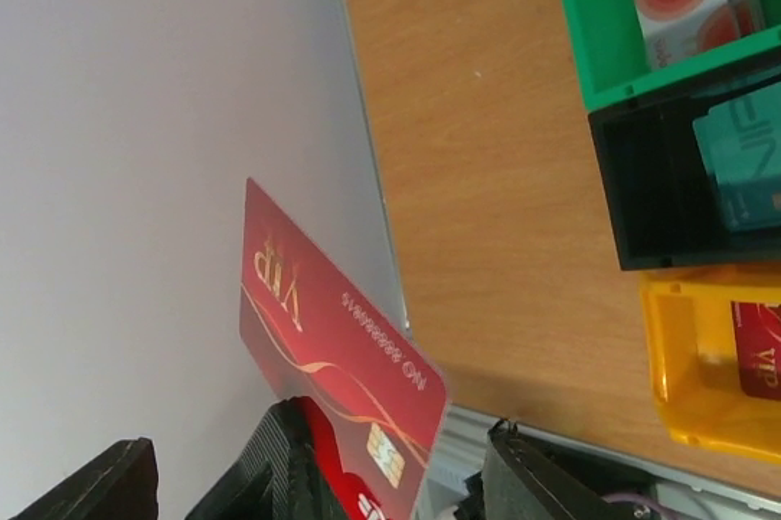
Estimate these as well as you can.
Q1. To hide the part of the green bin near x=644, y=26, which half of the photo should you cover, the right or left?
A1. Right.

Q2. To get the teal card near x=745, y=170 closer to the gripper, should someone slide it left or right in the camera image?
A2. Left.

